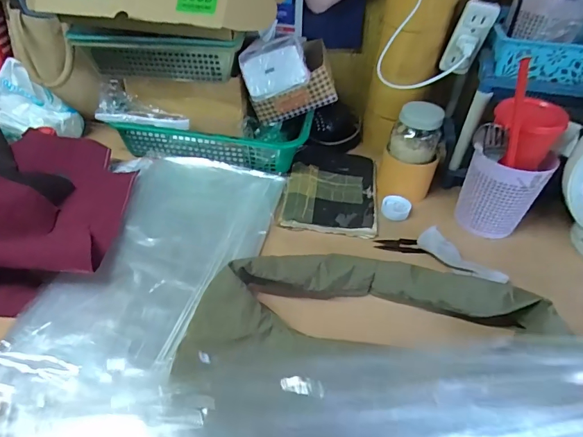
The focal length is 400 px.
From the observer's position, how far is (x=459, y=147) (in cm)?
64.3

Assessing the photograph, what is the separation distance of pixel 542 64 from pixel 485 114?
86 millimetres

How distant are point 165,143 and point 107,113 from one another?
10.3 centimetres

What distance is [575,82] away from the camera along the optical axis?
1.853 feet

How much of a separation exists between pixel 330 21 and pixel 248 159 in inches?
11.27

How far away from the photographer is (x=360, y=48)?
2.434 ft

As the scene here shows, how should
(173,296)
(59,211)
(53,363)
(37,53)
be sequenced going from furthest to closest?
(37,53)
(59,211)
(173,296)
(53,363)

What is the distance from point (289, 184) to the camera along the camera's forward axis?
2.112ft

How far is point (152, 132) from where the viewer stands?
0.655 meters

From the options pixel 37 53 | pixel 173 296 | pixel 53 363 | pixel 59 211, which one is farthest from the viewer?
pixel 37 53

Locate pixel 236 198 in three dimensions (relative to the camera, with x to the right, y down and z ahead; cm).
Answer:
(-8.5, -3.0, 60.2)

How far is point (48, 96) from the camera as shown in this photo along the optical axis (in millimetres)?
677

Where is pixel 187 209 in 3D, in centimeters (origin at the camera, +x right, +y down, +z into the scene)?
(-15.6, -1.3, 58.6)

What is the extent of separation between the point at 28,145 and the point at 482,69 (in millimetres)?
701

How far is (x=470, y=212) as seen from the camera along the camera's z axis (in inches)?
23.13

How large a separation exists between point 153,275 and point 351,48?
21.09 inches

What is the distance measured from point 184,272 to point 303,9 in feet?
1.608

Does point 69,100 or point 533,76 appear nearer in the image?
point 533,76

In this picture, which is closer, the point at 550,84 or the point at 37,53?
the point at 550,84

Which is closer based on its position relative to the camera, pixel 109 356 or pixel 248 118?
pixel 109 356

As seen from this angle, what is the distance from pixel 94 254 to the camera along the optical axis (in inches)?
18.51

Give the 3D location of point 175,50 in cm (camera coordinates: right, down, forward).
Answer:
(-16.5, -23.8, 55.3)

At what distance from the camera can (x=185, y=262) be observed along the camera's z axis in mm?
518
